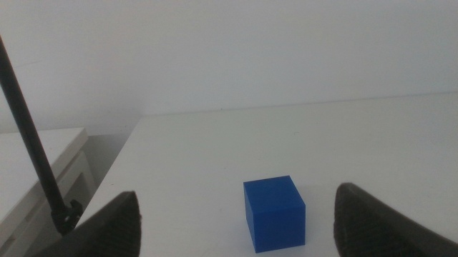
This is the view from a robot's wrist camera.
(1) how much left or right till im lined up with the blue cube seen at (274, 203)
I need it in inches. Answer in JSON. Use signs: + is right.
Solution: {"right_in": 1.5}
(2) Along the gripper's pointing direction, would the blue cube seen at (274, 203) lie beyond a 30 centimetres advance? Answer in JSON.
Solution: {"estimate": false}
